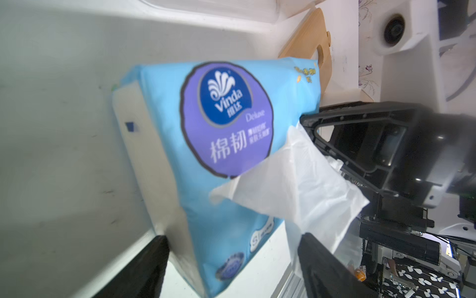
Relative to the gripper, the blue pack is on the left.
On the wrist cam picture, the blue pack is away from where the fingers aim, vertically, by 0.068 metres up.
